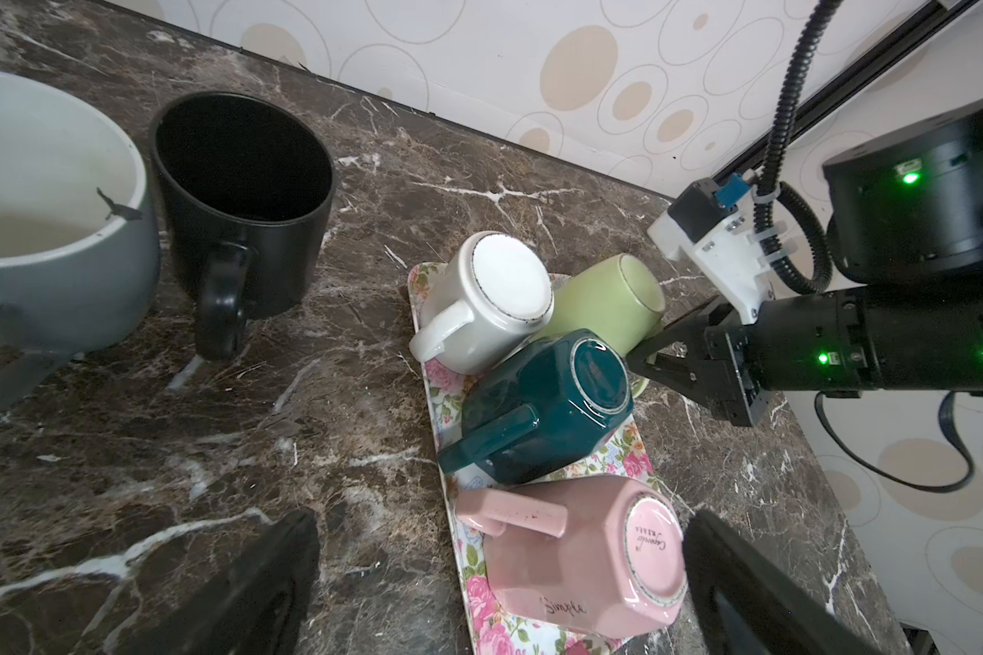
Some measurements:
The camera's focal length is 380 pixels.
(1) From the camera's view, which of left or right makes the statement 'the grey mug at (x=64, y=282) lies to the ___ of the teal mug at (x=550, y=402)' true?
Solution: left
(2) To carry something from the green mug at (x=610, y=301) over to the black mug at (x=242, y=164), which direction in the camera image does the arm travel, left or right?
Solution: left
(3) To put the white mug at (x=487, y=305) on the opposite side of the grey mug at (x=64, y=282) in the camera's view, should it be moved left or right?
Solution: left
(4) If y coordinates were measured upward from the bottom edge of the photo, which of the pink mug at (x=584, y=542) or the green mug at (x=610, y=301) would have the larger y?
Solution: the green mug
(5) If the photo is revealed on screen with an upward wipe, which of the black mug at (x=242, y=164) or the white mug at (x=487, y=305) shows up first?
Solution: the white mug
